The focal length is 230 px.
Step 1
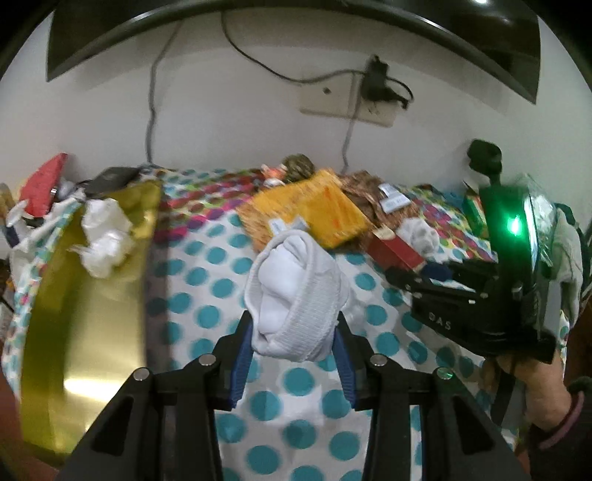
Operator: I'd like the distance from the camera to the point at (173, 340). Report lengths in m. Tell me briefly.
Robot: 0.170 m, roughly.
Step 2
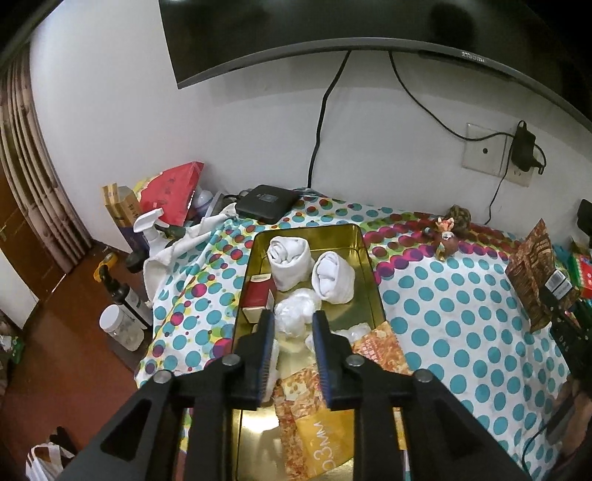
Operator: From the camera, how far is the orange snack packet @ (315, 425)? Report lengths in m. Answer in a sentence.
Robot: It's 0.142 m away.
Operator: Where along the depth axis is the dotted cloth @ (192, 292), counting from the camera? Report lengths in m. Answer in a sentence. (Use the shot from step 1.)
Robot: I'd say 0.208 m.
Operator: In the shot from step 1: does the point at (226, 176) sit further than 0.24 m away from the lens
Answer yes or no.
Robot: yes
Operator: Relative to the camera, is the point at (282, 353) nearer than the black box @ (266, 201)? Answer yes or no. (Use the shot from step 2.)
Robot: yes
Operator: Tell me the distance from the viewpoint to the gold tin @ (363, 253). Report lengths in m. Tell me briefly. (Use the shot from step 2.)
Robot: Depth: 0.293 m.
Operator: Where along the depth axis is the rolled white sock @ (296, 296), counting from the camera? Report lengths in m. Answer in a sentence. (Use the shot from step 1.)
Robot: It's 0.097 m away.
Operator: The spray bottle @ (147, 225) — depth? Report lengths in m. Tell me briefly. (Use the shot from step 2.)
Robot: 0.409 m.
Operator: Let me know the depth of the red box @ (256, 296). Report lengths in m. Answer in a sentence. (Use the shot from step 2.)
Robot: It's roughly 0.266 m from the lens.
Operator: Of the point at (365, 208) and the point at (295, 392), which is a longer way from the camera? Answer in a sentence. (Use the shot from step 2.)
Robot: The point at (365, 208) is the more distant one.
